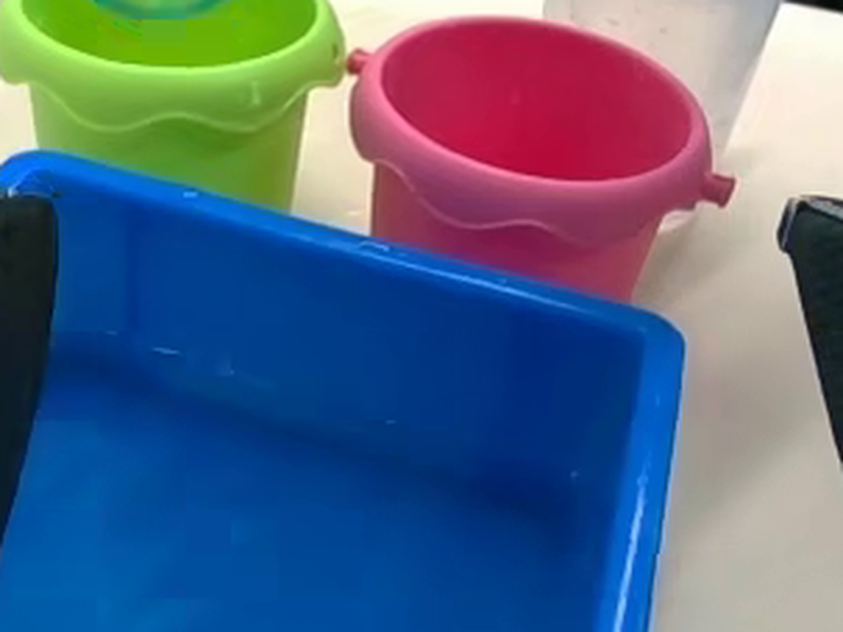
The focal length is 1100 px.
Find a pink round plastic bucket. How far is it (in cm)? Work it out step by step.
Position in the image: (535, 148)
Edges: (352, 99), (728, 199)
Size in the image = √((728 - 352)² + (199 - 99)²) = 389 px
Actual size ≈ 12.2 cm
Depth = focal length · actual size / size in the image = 1100 · 12.2 / 389 = 34.5 cm
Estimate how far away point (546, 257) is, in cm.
30.3
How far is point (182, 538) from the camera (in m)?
0.28
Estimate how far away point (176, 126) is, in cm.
32.6
